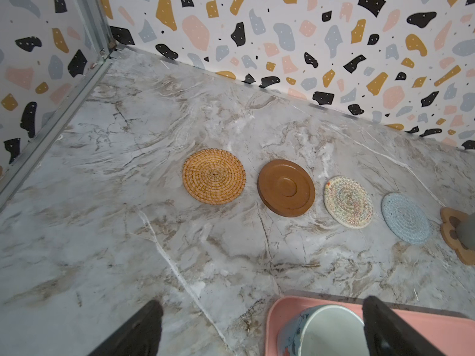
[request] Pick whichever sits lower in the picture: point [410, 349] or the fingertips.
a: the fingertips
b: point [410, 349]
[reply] b
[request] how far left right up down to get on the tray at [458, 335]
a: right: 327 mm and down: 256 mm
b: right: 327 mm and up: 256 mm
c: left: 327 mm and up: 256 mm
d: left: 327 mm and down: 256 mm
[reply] a
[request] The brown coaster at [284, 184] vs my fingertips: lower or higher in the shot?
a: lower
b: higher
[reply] b
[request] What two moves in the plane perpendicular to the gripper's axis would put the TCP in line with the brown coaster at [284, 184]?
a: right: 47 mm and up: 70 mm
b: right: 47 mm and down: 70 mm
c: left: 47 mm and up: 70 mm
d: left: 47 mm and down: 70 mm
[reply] b
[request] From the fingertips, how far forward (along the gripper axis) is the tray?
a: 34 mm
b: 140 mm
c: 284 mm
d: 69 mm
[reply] b
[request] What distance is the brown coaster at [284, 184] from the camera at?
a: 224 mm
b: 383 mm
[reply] b
